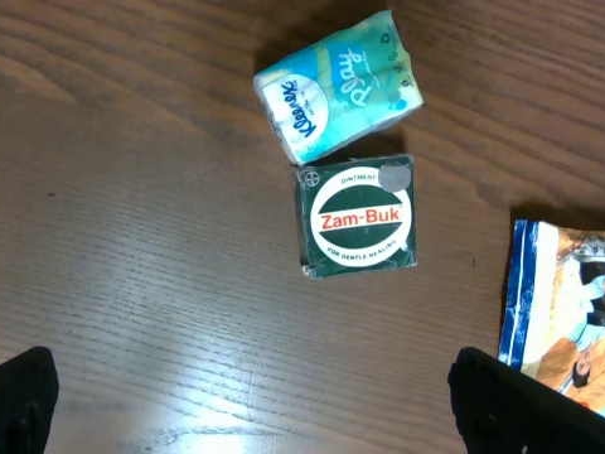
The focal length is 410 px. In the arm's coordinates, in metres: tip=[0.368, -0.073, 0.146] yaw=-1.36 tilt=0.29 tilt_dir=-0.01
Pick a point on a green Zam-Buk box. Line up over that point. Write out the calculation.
Green Zam-Buk box: at (354, 199)
Going straight down, the gripper lands at: (232, 239)
Gap right in the image ≈ 0.066 m
Gap up in the image ≈ 0.027 m
Image right, in the arm's axes = (cos(yaw), sin(yaw)) = (cos(-1.36), sin(-1.36)) = (0.209, -0.978)
Image up, in the arm's axes = (-sin(yaw), cos(yaw)) = (0.978, 0.209)
Move = gap right · image right + gap up · image up = 0.066 · (0.209, -0.978) + 0.027 · (0.978, 0.209) = (0.040, -0.059) m
Goal = tip + move = (0.368, -0.073) + (0.040, -0.059) = (0.408, -0.132) m
Length of the move = √(0.040² + (-0.059)²) = 0.071 m
Lined up before the move (within 0.02 m)? 0.071 ≥ 0.02, so no
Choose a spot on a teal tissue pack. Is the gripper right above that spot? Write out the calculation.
Teal tissue pack: at (338, 90)
Going straight down, the gripper lands at: (232, 239)
Gap right in the image ≈ 0.051 m
Gap up in the image ≈ 0.082 m
Image right, in the arm's axes = (cos(yaw), sin(yaw)) = (cos(-1.36), sin(-1.36)) = (0.209, -0.978)
Image up, in the arm's axes = (-sin(yaw), cos(yaw)) = (0.978, 0.209)
Move = gap right · image right + gap up · image up = 0.051 · (0.209, -0.978) + 0.082 · (0.978, 0.209) = (0.091, -0.033) m
Goal = tip + move = (0.368, -0.073) + (0.091, -0.033) = (0.459, -0.106) m
Length of the move = √(0.091² + (-0.033)²) = 0.097 m
Lined up (within 0.02 m)? 0.097 ≥ 0.02, so no
